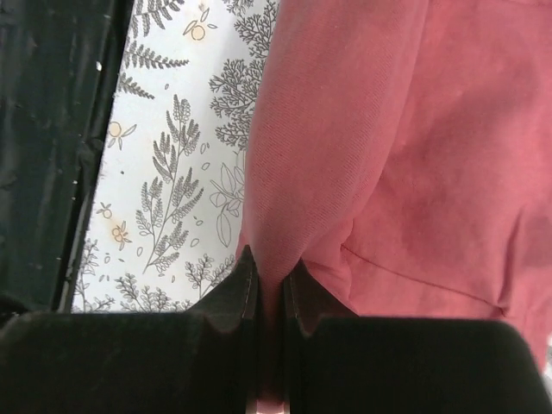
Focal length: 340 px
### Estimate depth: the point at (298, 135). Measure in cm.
Roughly 10.2 cm

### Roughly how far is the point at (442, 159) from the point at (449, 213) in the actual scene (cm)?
Roughly 2.9 cm

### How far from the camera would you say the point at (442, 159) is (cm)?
Roughly 17.2 cm

